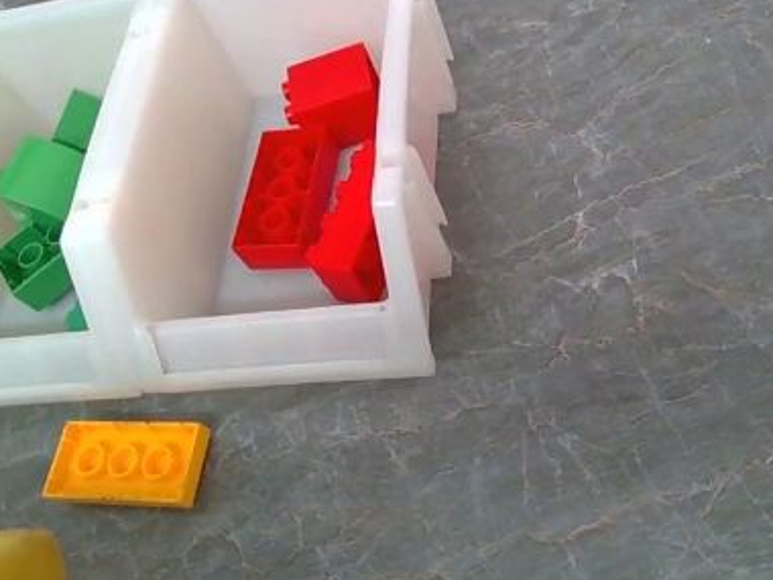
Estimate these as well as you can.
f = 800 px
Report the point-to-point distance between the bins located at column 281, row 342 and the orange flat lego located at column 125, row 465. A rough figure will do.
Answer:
92 mm.
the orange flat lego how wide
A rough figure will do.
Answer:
34 mm.
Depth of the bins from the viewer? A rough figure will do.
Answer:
287 mm.
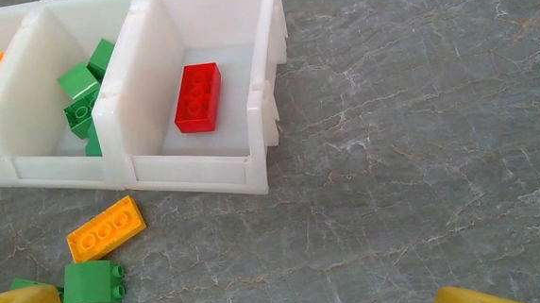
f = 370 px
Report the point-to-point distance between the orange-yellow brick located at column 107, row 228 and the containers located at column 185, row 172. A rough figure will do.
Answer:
90 mm.
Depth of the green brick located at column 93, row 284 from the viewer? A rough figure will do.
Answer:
276 mm.
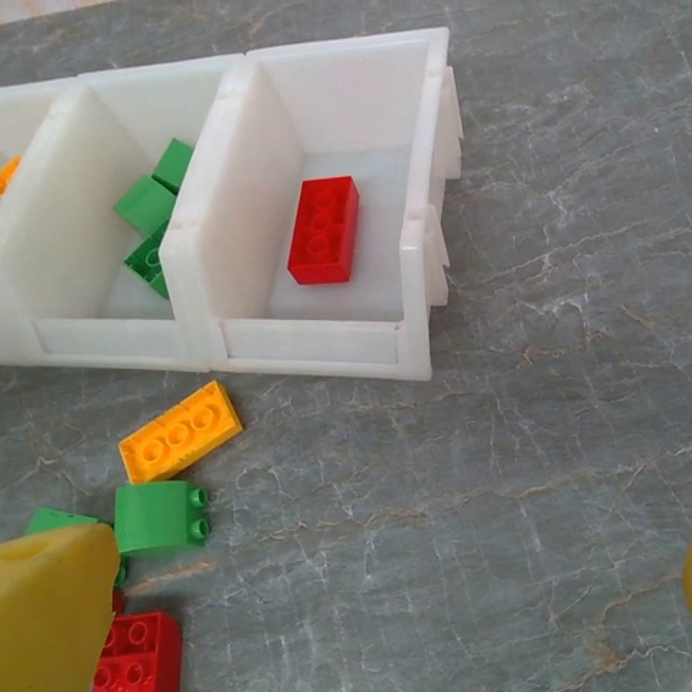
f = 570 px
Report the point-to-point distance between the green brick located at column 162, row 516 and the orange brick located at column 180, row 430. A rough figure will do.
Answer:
50 mm.
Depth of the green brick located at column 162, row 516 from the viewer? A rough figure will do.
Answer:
273 mm.
